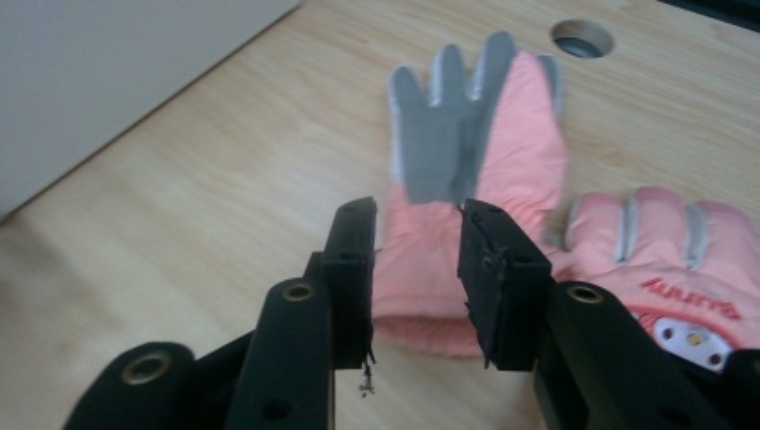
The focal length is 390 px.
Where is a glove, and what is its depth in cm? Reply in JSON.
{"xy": [479, 146], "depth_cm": 21.1}
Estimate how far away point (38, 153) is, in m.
0.232
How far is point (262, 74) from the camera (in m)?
0.299
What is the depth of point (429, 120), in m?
0.230
